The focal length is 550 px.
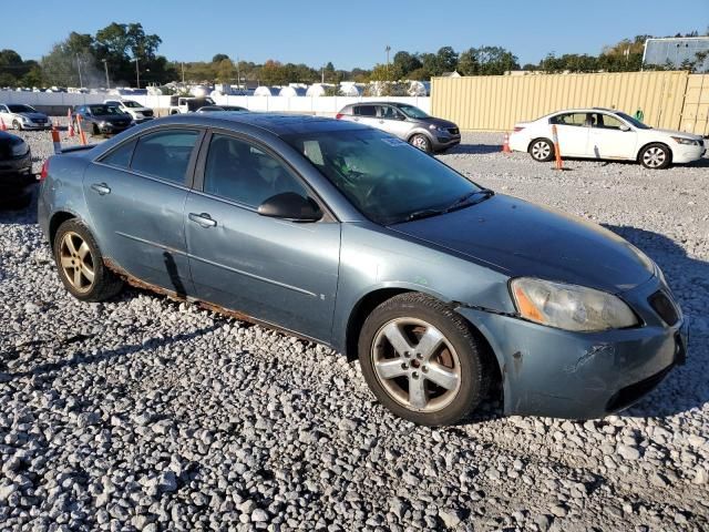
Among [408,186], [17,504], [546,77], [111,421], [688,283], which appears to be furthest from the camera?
[546,77]

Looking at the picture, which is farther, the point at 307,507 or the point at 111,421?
the point at 111,421

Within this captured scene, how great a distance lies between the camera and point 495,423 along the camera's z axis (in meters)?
2.98

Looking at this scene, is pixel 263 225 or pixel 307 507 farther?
pixel 263 225

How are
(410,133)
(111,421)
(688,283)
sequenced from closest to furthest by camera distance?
(111,421)
(688,283)
(410,133)

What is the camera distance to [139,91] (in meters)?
61.4

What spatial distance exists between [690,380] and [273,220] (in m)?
2.72

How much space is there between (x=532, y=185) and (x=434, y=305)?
879 cm

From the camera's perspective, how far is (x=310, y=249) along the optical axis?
3127 millimetres

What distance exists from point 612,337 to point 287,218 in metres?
1.77

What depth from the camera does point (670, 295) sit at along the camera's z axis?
306 centimetres

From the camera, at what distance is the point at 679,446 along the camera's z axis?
9.18ft

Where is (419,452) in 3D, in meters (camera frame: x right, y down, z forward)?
(0.32, 0.92, 2.74)

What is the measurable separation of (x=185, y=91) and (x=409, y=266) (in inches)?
2636

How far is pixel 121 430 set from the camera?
2.89 m

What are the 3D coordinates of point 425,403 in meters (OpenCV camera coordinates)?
(0.38, 0.73, 2.92)

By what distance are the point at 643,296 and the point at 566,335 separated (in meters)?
0.57

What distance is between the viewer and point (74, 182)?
4316mm

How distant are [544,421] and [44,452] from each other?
2566mm

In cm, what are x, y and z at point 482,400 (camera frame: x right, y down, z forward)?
(64, 68, 279)

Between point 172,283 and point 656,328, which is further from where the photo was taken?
point 172,283

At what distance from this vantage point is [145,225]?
3850mm

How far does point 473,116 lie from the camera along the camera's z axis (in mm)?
28000
